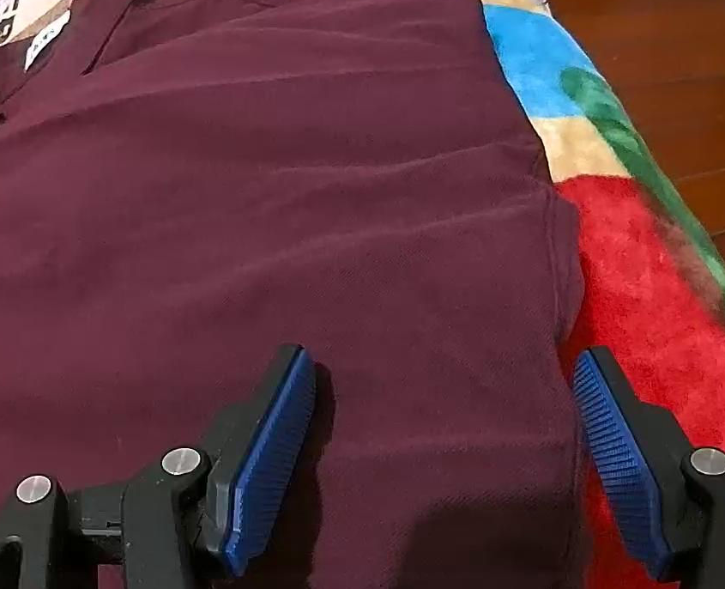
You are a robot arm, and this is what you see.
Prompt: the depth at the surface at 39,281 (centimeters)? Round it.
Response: 17

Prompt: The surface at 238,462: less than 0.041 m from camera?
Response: no

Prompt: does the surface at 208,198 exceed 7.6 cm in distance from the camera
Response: yes

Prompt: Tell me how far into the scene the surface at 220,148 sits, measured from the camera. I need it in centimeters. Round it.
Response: 18

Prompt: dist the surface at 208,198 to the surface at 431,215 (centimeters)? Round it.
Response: 8

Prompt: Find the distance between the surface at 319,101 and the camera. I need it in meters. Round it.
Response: 0.18

